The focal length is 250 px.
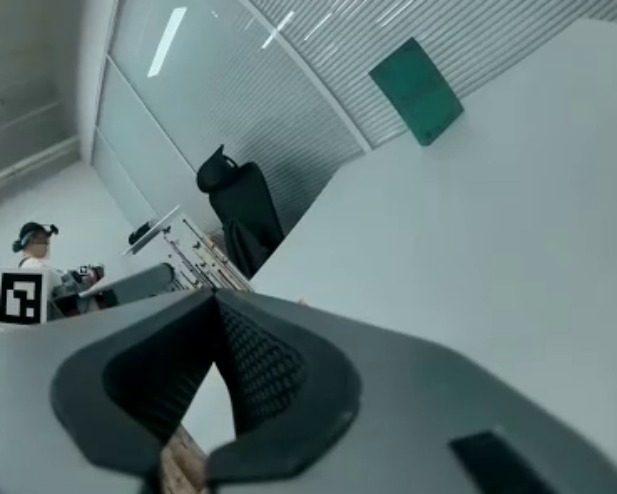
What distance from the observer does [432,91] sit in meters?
0.617

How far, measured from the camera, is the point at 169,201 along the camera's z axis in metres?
2.079

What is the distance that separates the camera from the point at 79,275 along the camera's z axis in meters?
0.239

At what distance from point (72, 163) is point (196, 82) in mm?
3169

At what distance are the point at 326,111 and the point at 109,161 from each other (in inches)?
110.27

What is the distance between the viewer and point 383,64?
579 millimetres

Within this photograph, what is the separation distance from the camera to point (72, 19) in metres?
0.921

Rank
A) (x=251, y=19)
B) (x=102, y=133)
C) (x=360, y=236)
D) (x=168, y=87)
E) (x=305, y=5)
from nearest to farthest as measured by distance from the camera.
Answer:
(x=360, y=236) < (x=305, y=5) < (x=251, y=19) < (x=168, y=87) < (x=102, y=133)

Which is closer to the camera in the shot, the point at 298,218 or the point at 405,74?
the point at 405,74

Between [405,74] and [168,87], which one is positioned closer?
[405,74]

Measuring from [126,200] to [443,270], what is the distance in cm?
345.2

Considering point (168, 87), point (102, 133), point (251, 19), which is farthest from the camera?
point (102, 133)

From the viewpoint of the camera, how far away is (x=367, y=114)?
904 mm

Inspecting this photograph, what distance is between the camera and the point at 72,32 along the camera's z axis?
1026mm

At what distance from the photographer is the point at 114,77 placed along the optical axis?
1274mm

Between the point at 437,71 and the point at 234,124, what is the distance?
0.980 m

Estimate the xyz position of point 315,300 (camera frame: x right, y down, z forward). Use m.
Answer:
(0.013, 0.096, 0.486)

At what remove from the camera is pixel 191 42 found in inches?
35.61

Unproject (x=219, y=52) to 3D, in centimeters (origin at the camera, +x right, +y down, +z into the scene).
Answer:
(-37.3, -91.3, 90.9)

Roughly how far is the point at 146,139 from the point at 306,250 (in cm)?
181.8

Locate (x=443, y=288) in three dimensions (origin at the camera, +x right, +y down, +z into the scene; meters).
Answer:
(0.171, 0.058, 0.336)

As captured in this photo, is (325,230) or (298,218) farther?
(298,218)

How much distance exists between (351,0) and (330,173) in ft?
2.360
